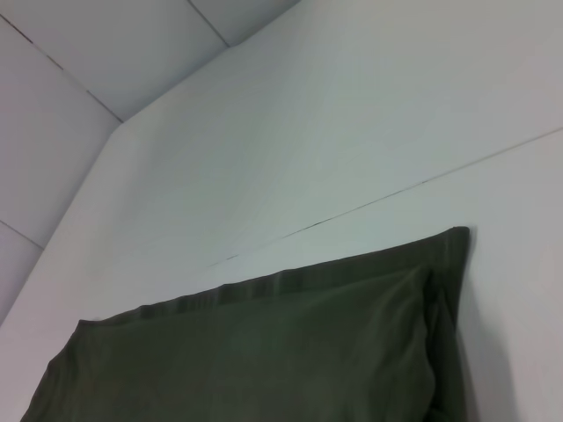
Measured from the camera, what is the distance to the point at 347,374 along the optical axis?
0.363m

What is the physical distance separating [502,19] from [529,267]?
0.956 ft

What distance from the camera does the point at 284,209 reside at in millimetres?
560

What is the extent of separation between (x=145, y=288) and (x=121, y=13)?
2.157 ft

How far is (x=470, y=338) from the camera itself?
0.326m

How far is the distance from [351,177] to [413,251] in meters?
0.138

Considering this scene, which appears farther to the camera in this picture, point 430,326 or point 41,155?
point 41,155

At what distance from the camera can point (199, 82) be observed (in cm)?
107.1

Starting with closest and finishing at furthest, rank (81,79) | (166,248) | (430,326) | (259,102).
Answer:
(430,326)
(166,248)
(259,102)
(81,79)

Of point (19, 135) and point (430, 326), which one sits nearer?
point (430, 326)

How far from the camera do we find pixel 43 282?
0.944 meters

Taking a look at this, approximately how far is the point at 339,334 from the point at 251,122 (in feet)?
1.446

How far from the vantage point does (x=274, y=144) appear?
2.207 ft

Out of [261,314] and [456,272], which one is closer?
[456,272]

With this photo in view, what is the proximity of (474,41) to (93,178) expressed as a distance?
0.868 metres

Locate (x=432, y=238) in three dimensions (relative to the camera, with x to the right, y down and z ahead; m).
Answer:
(0.107, 0.019, 0.392)

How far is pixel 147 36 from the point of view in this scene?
3.606 ft

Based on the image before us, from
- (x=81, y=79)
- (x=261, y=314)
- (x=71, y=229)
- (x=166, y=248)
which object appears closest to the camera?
(x=261, y=314)

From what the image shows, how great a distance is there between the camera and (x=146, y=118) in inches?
45.91

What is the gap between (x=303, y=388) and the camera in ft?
1.259

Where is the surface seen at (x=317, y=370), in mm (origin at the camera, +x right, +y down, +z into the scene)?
(22, 114, 386)

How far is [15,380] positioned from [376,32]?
2.256 ft

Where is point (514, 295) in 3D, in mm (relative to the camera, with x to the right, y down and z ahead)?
(137, 50, 325)
